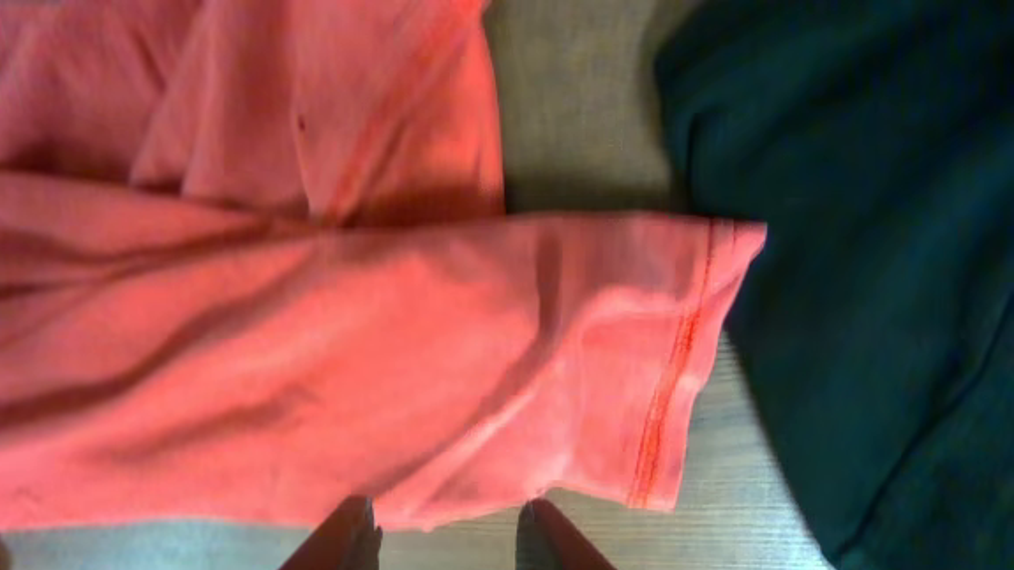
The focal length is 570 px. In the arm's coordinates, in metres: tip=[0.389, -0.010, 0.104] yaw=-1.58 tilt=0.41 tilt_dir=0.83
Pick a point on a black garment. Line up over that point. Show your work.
Black garment: at (840, 97)
Going straight down, the gripper lands at: (536, 382)
Gap right in the image ~ 0.077 m
Gap up in the image ~ 0.084 m
Image right, in the arm's axes = (cos(yaw), sin(yaw)) = (cos(-1.58), sin(-1.58)) = (-0.009, -1.000)
Image up, in the arm's axes = (-sin(yaw), cos(yaw)) = (1.000, -0.009)
Move = gap right * image right + gap up * image up = 0.077 * (-0.009, -1.000) + 0.084 * (1.000, -0.009) = (0.083, -0.078) m
Target = tip + move = (0.389, -0.010) + (0.083, -0.078) = (0.472, -0.088) m
Distance to move = sqrt(0.083**2 + (-0.078)**2) = 0.114 m
Lined up to begin with (within 0.02 m)? 0.114 >= 0.02, so no
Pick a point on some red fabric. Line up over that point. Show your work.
Red fabric: at (173, 353)
Going straight down, the gripper lands at: (536, 382)
Gap right in the image ~ -0.143 m
Gap up in the image ~ -0.001 m
Image right, in the arm's axes = (cos(yaw), sin(yaw)) = (cos(-1.58), sin(-1.58)) = (-0.009, -1.000)
Image up, in the arm's axes = (-sin(yaw), cos(yaw)) = (1.000, -0.009)
Move = gap right * image right + gap up * image up = -0.143 * (-0.009, -1.000) + (-0.001) * (1.000, -0.009) = (0.000, 0.143) m
Target = tip + move = (0.389, -0.010) + (0.000, 0.143) = (0.389, 0.133) m
Distance to move = sqrt(0.000**2 + 0.143**2) = 0.143 m
Lined up to begin with (within 0.02 m)? 0.143 >= 0.02, so no
